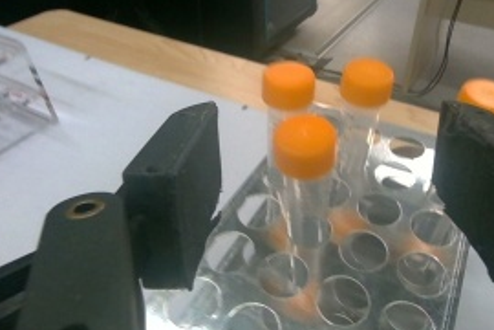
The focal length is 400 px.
need width of the glossy orange cap at column 288, row 76
[1] 20 mm
[2] 10 mm
Answer: 1
What is the depth value of the glossy orange cap at column 288, row 76?
[1] 72 mm
[2] 156 mm
Answer: 2
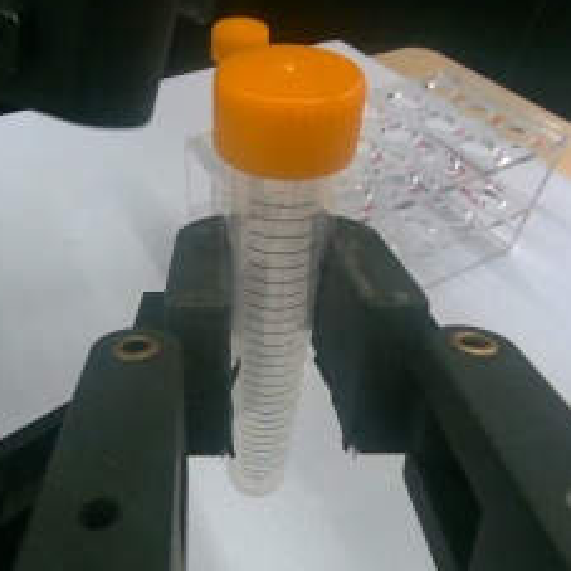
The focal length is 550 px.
need width of the orange cap at column 290, row 89
[1] 33 mm
[2] 19 mm
Answer: 2
What is the depth value of the orange cap at column 290, row 89?
[1] 66 mm
[2] 472 mm
[3] 245 mm
[4] 128 mm
Answer: 1
